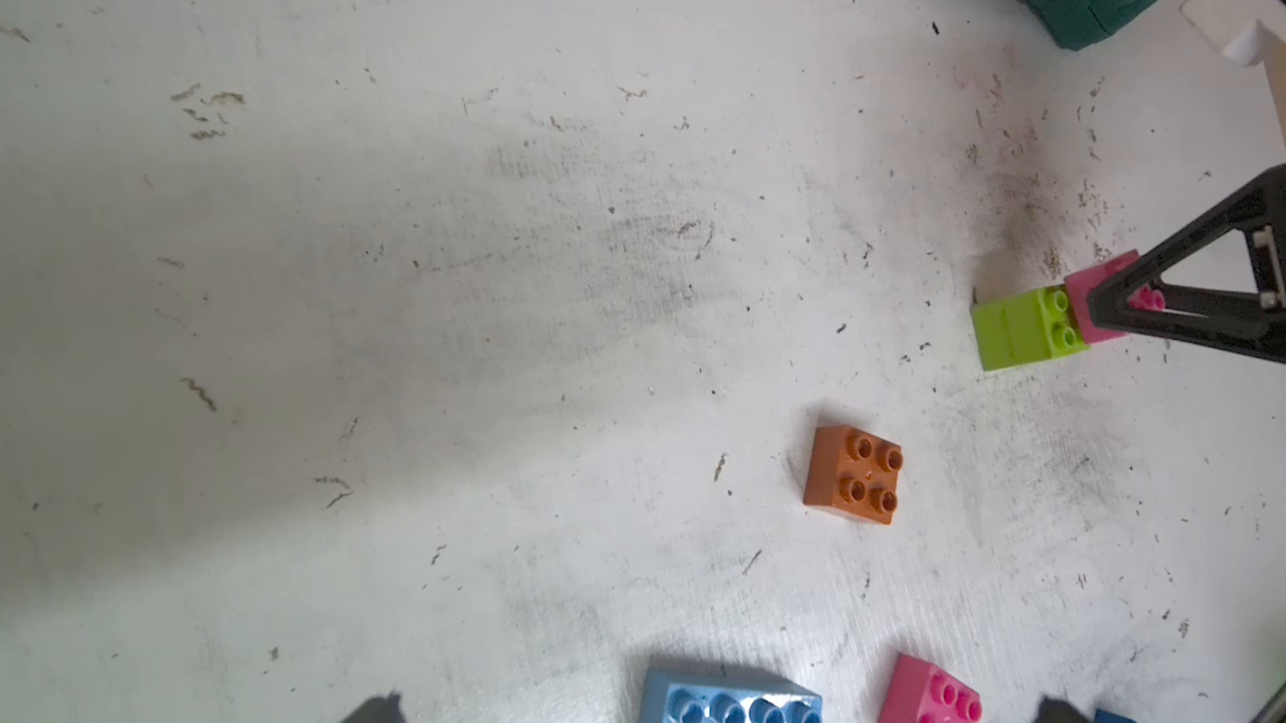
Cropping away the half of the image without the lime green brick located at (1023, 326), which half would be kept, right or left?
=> Right.
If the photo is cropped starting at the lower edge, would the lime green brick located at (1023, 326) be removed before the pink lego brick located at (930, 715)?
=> No.
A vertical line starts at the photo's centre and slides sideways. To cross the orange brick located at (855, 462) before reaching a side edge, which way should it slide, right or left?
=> Right.
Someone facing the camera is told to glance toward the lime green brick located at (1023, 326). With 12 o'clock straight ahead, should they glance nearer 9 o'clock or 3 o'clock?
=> 9 o'clock.
